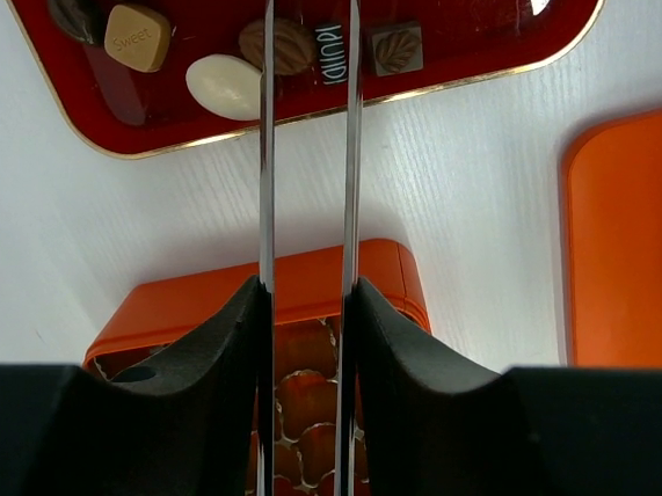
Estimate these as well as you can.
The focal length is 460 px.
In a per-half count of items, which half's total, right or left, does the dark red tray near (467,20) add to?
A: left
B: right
B

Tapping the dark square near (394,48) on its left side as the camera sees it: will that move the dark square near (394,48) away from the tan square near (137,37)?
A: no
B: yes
B

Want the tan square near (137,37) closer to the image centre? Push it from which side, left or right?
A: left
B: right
A

